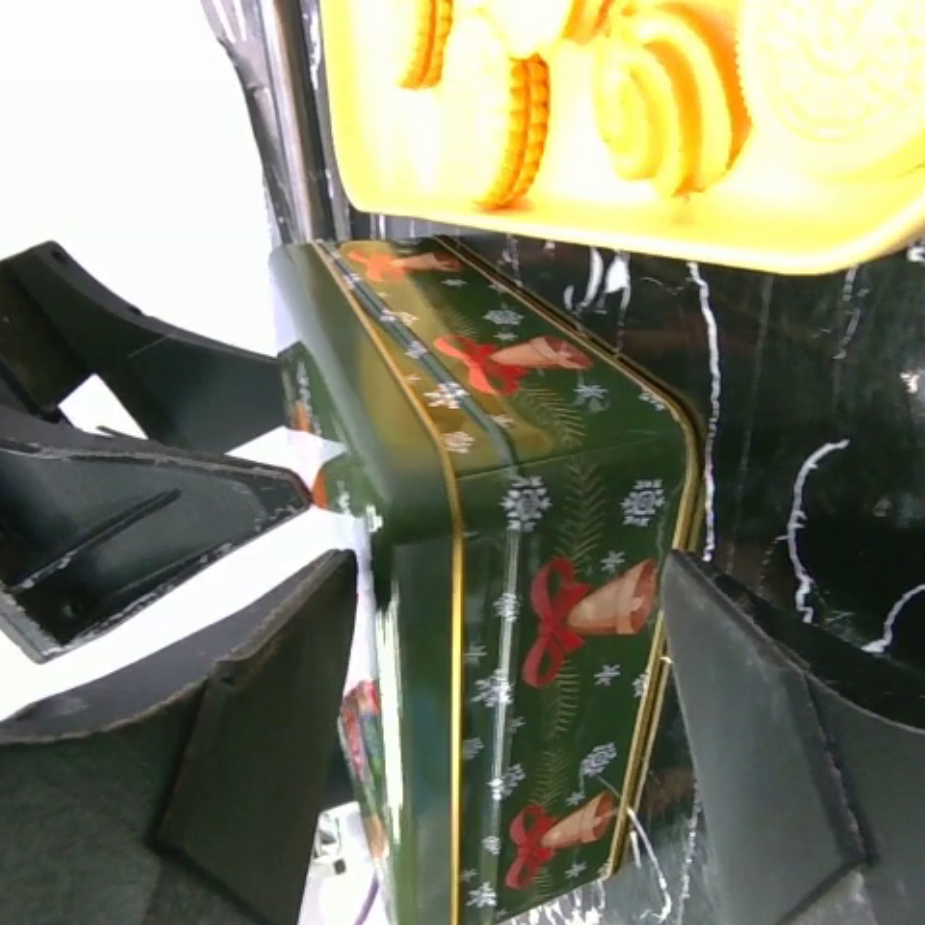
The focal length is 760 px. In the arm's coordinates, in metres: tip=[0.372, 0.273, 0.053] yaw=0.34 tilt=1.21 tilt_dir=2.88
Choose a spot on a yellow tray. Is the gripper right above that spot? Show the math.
Yellow tray: at (775, 216)
Spot straight below the gripper: (507, 569)
Gap right in the picture ≈ 0.027 m
Gap up in the picture ≈ 0.065 m
Picture right, in the arm's axes = (cos(yaw), sin(yaw)) = (cos(0.34), sin(0.34)) = (0.943, 0.333)
Picture up, in the arm's axes = (-sin(yaw), cos(yaw)) = (-0.333, 0.943)
Move = gap right · picture right + gap up · picture up = 0.027 · (0.943, 0.333) + 0.065 · (-0.333, 0.943) = (0.004, 0.070) m
Goal = tip + move = (0.372, 0.273) + (0.004, 0.070) = (0.376, 0.343) m
Distance to move = √(0.004² + 0.070²) = 0.070 m
Lined up (within 0.02 m)? 0.070 ≥ 0.02, so no
